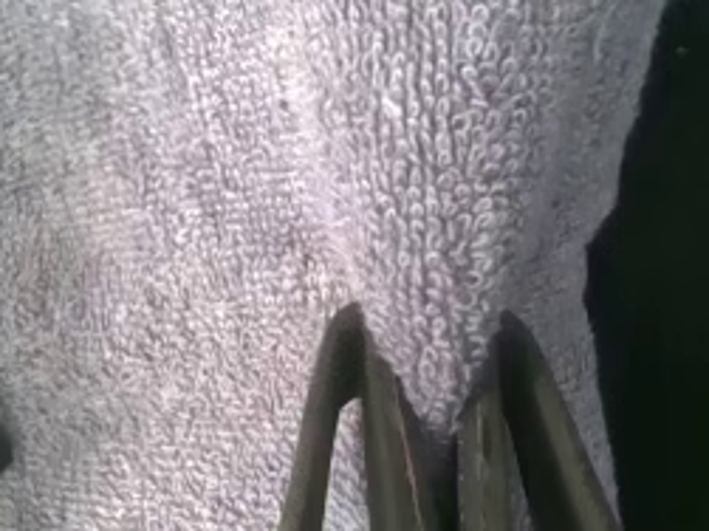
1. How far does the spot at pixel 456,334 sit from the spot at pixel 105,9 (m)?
I'd say 0.085 meters.
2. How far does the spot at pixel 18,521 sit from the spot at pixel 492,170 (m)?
I'd say 0.115 meters.
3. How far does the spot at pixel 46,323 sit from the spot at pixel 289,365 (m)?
I'd say 0.048 meters.
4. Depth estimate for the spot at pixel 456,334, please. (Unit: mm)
I'd estimate 111 millimeters.
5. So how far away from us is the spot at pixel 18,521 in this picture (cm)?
16.8 centimeters, roughly.
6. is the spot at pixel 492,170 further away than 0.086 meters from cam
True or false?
True
